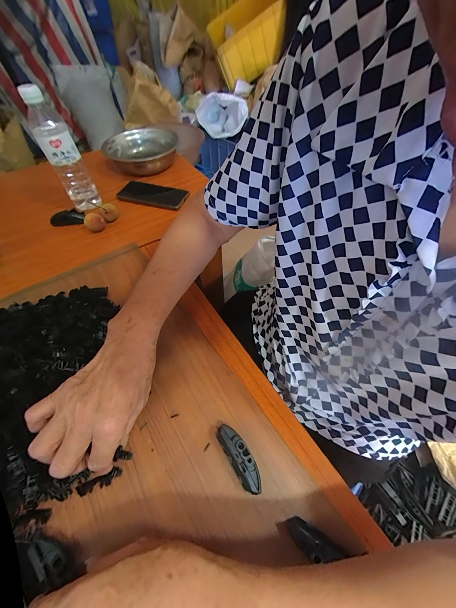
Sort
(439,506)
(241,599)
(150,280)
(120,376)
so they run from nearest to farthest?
(241,599)
(120,376)
(150,280)
(439,506)

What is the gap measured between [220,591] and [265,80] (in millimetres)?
2412

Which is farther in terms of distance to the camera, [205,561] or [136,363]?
[136,363]

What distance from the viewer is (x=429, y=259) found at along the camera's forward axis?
0.159 m

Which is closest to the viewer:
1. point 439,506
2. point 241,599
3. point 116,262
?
point 241,599

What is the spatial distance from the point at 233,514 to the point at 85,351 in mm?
246

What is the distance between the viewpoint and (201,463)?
0.262 meters

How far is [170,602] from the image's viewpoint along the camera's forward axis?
0.479 feet

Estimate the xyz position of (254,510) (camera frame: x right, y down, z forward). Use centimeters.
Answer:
(2.7, 21.1, 24.0)

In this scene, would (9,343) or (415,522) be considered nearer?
(9,343)

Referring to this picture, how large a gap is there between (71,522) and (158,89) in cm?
194.6

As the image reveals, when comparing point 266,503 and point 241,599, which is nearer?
point 241,599

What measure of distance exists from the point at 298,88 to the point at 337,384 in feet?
1.043

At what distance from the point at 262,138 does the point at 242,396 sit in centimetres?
29.3

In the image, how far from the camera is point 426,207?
0.149 meters

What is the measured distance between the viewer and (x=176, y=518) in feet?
0.780

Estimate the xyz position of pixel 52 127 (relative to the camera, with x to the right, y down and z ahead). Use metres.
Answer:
(-0.309, -0.310, 0.412)

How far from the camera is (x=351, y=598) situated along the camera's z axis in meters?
0.141

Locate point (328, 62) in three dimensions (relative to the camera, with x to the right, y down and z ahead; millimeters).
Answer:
(73, -175, 170)

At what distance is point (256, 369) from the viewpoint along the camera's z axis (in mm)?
327

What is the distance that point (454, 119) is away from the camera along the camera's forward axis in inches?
2.83

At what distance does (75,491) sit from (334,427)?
13.42 inches

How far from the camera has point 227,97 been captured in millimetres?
1622
